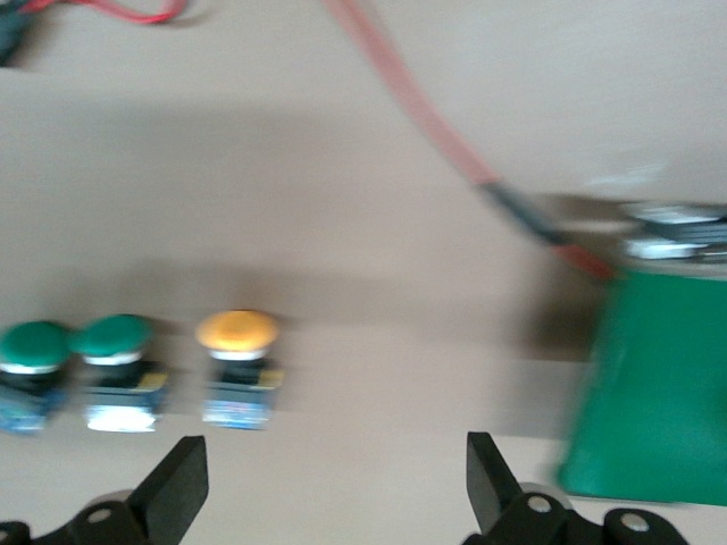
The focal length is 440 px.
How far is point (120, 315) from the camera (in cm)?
29.6
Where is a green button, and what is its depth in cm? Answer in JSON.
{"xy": [117, 334], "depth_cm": 27.9}
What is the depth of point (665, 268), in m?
0.205
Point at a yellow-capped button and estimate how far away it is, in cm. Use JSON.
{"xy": [235, 329], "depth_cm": 27.4}
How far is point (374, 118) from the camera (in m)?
0.242
